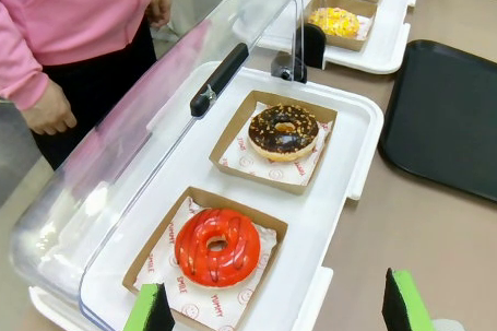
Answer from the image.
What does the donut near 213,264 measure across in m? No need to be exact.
0.09 meters or so.
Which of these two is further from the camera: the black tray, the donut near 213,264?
The black tray is the more distant one.
